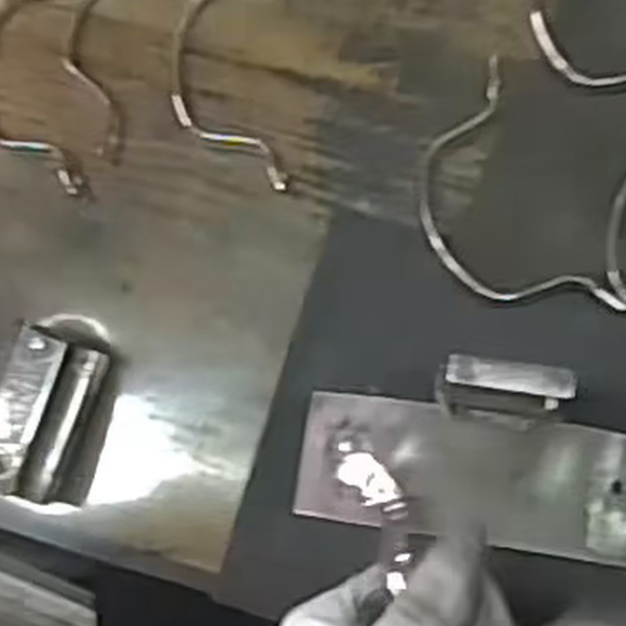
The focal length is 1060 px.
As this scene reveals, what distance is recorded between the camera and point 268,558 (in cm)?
45.7

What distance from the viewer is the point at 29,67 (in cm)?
50.1

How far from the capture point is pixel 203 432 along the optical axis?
46.8cm

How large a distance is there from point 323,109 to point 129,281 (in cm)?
11.5

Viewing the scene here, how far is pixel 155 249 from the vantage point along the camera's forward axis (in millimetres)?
484

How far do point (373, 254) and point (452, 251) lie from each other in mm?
34

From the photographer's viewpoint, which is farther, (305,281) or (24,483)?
(305,281)

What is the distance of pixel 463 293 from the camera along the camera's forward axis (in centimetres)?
46.6

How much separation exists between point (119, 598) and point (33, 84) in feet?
0.90

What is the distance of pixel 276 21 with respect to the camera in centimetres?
50.2

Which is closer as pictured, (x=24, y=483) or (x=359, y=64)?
(x=24, y=483)

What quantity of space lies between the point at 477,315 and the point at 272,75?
5.62 inches

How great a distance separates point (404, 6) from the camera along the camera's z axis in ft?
1.65

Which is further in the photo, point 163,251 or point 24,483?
point 163,251

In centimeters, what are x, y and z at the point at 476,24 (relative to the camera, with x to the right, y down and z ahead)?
(6.9, -12.2, 49.4)

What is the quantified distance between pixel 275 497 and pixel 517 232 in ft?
0.50

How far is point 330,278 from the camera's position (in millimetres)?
473

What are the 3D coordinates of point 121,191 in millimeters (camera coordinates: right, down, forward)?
(-88, -53, 491)

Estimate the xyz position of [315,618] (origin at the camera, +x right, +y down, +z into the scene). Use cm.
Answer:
(0.1, 9.9, 33.4)

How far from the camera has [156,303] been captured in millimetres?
479

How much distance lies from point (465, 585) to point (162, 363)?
202 mm
